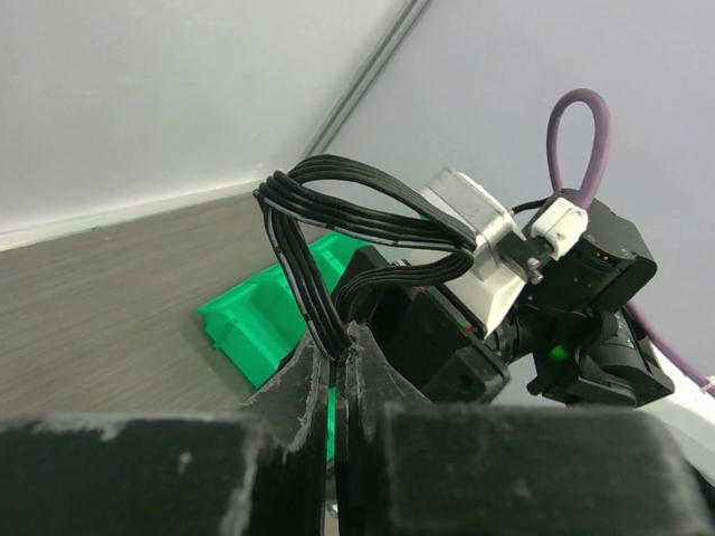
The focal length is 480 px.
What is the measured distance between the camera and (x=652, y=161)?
72.3 cm

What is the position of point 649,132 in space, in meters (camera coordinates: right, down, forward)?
(0.432, -0.201, 0.715)

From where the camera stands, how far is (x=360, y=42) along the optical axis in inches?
33.33

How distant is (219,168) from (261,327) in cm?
30.7

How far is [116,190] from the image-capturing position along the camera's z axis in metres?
0.716

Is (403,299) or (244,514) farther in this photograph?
(403,299)

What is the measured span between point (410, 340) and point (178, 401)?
0.471m

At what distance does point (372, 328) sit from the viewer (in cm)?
27.4

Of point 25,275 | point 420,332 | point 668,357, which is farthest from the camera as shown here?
point 25,275

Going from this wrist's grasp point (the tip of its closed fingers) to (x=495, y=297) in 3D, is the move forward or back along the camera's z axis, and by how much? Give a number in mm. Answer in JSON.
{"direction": "forward", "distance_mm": 79}

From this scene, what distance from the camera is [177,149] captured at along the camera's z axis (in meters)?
0.737

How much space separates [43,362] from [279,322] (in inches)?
12.72

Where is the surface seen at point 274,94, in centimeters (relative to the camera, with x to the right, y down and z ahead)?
(-13.8, -28.7, 79.5)

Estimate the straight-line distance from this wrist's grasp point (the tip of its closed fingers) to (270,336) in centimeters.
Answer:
63.0

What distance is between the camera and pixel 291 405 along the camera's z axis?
80mm

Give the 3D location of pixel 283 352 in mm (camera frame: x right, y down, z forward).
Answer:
(-117, 132, 756)

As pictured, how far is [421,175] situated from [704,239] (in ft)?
1.530

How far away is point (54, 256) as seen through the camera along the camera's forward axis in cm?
63.8

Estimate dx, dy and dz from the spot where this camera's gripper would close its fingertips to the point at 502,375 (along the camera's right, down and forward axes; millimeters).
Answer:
(71, 30, 70)

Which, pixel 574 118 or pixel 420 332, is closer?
pixel 420 332

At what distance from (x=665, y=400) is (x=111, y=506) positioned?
383 millimetres

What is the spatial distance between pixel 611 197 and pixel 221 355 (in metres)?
0.648

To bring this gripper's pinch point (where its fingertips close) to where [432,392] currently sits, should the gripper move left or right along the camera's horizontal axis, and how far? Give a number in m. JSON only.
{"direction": "right", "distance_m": 0.041}

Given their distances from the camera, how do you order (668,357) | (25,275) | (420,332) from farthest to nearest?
(25,275), (668,357), (420,332)

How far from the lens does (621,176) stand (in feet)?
2.463

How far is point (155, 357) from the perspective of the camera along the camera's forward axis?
2.086ft

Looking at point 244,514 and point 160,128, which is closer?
point 244,514
